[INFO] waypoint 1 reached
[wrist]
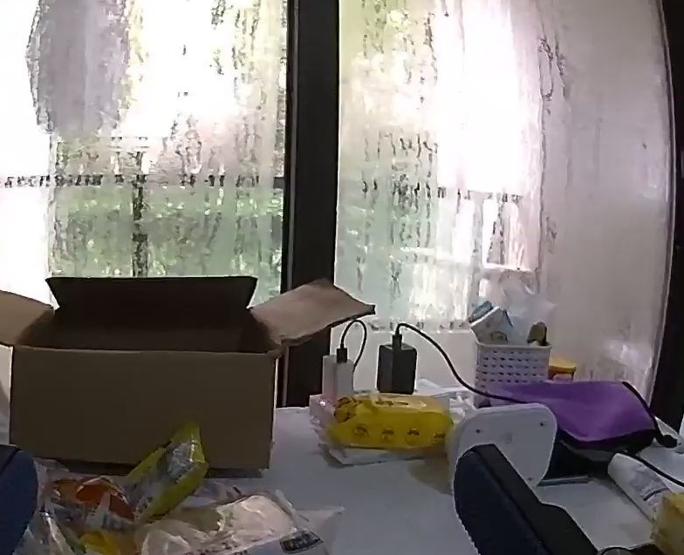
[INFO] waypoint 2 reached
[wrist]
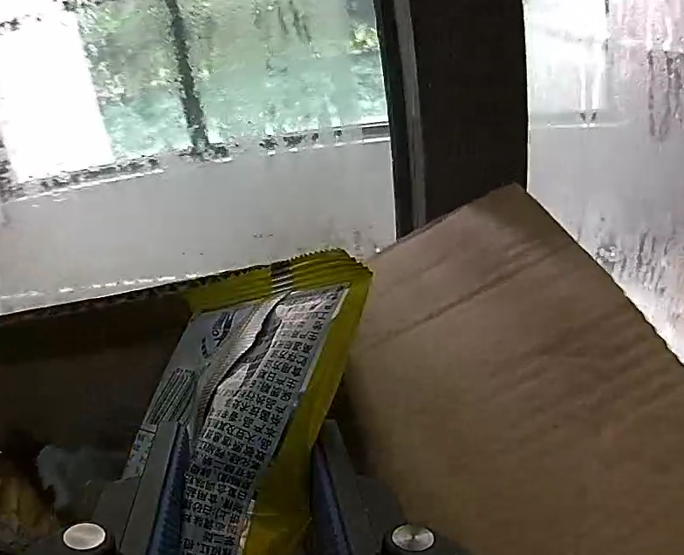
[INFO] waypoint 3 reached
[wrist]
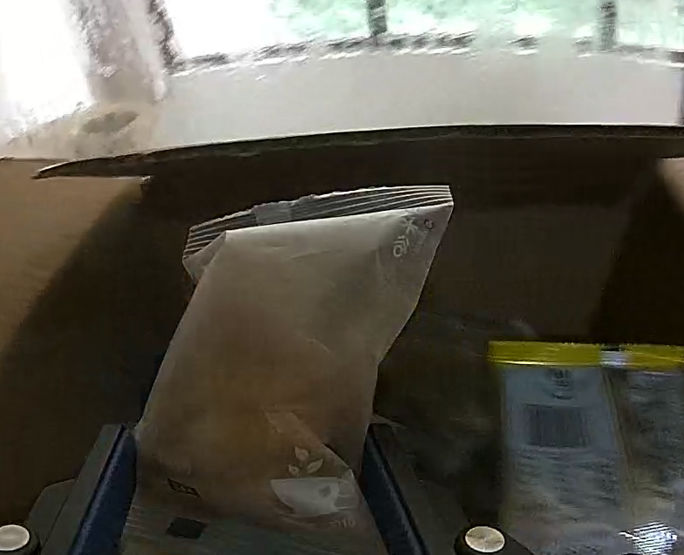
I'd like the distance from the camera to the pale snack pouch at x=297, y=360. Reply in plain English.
Somewhere near 10.4 centimetres.
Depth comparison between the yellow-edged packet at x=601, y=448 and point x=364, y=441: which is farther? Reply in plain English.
The yellow-edged packet at x=601, y=448.
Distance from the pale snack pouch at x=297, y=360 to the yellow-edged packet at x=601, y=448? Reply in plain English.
My estimate is 12.5 centimetres.
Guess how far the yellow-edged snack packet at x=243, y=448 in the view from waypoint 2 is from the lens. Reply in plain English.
11.2 centimetres from the camera.
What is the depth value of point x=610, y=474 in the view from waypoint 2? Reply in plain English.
Close to 13.3 centimetres.
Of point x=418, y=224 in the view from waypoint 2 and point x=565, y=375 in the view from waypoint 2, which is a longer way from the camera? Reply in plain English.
That would be point x=418, y=224 in the view from waypoint 2.
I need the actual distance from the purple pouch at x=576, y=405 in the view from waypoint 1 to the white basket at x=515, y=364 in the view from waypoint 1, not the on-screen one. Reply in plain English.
9.9 centimetres or so.
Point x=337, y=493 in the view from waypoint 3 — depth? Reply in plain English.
9.8 centimetres.
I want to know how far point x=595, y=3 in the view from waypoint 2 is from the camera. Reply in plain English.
The camera is 26.2 centimetres from point x=595, y=3 in the view from waypoint 2.
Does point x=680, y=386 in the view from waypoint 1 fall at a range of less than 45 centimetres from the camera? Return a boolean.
False
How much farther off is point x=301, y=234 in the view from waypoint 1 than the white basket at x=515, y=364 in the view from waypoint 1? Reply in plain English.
My estimate is 14.7 centimetres.
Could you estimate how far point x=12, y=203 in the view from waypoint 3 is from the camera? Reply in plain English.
24.1 centimetres.
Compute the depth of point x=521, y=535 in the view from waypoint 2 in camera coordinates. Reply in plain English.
13.1 centimetres or so.
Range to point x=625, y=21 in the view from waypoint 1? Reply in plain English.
The camera is 91.6 centimetres from point x=625, y=21 in the view from waypoint 1.
